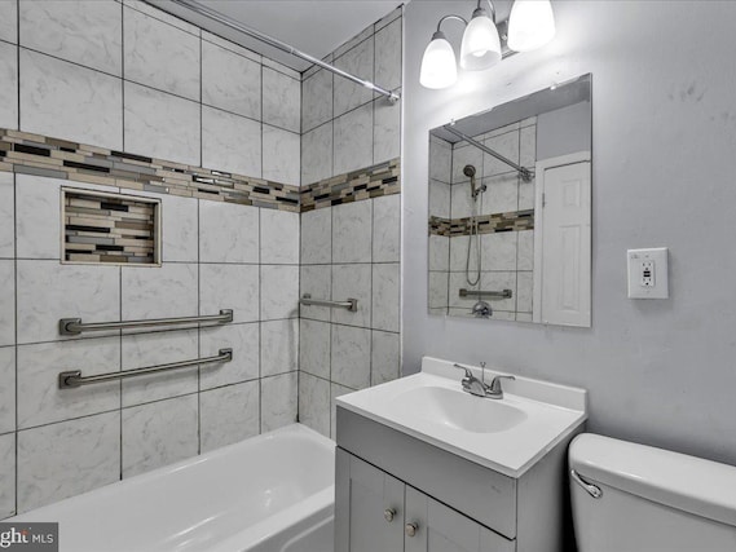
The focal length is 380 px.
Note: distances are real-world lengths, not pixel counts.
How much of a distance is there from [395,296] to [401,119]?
753mm

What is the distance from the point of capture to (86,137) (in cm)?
152

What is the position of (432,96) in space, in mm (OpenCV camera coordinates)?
(255, -702, 1460)

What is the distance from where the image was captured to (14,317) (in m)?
1.38

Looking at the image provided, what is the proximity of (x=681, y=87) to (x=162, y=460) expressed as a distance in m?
2.27

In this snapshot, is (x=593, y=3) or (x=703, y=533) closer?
(x=703, y=533)

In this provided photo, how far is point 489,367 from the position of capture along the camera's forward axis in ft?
4.21

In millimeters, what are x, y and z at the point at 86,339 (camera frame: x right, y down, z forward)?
(-1100, 248, 1522)

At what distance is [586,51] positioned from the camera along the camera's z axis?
1043mm

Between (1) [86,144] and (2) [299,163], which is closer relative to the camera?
(1) [86,144]

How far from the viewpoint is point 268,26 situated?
69.9 inches

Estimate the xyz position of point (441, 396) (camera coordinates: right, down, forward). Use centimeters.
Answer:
(26, 41, 129)

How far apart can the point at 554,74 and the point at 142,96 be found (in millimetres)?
1612

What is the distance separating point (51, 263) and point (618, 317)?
1.91 metres

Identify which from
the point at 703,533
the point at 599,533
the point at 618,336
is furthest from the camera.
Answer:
the point at 618,336

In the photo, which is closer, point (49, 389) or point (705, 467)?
point (705, 467)

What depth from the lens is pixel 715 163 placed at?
2.74ft

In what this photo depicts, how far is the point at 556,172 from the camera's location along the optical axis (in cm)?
111

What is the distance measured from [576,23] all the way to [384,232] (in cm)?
96

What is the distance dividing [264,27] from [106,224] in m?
1.14

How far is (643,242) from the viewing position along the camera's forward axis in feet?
3.08

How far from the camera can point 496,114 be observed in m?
1.26

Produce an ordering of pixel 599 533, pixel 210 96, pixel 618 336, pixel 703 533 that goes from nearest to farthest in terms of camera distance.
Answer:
pixel 703 533, pixel 599 533, pixel 618 336, pixel 210 96
